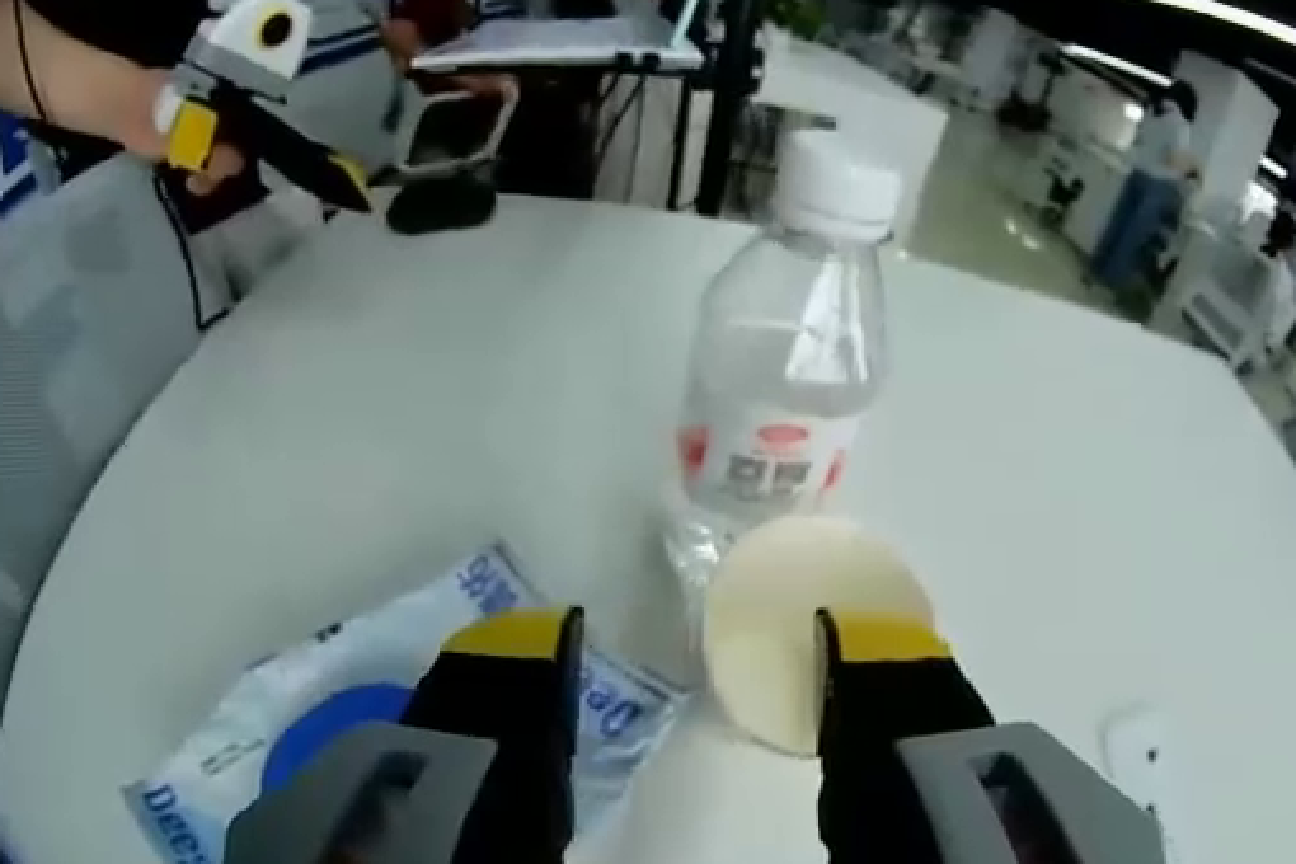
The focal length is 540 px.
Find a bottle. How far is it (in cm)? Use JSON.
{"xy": [786, 369], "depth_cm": 13.8}
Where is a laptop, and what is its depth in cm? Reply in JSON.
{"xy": [644, 39], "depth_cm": 44.4}
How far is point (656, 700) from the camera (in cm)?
15.7
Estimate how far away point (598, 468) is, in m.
0.259
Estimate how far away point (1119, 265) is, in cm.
243.5
